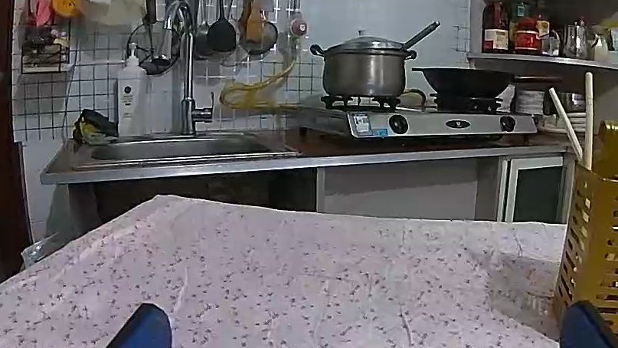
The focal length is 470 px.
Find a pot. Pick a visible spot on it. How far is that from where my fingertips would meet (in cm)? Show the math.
Where the fingertips would meet: at (362, 302), depth ≈ 13.1 cm
Pot: at (364, 66), depth ≈ 129.6 cm
Ahead = object depth - fingertip depth = 129.6 - 13.1 = 116.5 cm
Right of the fingertips ≈ 0.6 cm
Down from the fingertips ≈ -34.7 cm
Distance = √(ahead² + right² + down²) = √(116.5² + 0.6² + (-34.7)²) = 121.6 cm
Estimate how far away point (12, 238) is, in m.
1.22
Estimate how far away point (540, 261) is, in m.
0.47
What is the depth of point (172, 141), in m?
1.23
